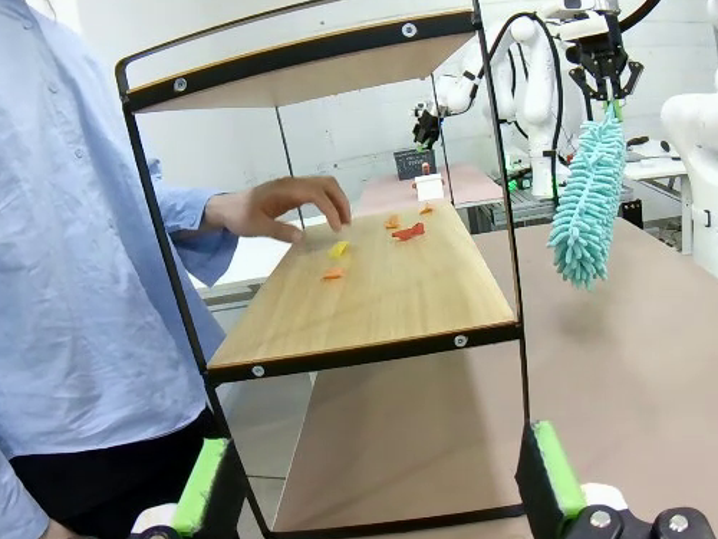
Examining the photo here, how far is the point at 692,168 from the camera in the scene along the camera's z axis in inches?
33.40

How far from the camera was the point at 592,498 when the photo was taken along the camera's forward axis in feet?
0.32

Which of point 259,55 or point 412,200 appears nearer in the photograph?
point 259,55

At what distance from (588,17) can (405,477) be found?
0.67 meters

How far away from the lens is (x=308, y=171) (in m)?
3.51

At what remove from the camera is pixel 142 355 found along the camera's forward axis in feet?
1.60

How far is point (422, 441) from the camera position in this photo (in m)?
0.46

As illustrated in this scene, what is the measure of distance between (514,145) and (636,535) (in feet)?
8.56

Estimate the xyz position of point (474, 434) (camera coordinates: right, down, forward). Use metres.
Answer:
(0.108, 0.152, 0.455)

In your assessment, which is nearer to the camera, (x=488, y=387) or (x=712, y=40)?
(x=488, y=387)

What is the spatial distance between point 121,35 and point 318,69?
2.15m

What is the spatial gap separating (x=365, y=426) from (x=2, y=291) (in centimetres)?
36.8

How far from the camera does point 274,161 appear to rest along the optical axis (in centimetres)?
349.4

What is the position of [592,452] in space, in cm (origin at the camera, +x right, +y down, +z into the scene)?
(19.9, 15.2, 39.1)

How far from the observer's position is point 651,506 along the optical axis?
31.4 cm

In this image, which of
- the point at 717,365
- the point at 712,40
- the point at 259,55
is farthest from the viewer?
the point at 712,40

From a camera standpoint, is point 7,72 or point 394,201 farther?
point 394,201

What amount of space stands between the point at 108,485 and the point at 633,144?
283.8 centimetres

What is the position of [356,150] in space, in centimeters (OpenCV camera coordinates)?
(-1.3, -80.9, 344.9)

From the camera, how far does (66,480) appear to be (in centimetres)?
41.3

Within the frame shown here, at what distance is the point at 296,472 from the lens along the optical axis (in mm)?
450

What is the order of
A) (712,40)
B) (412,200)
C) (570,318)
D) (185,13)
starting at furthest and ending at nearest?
(712,40)
(185,13)
(412,200)
(570,318)

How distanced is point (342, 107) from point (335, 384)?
3.04 metres
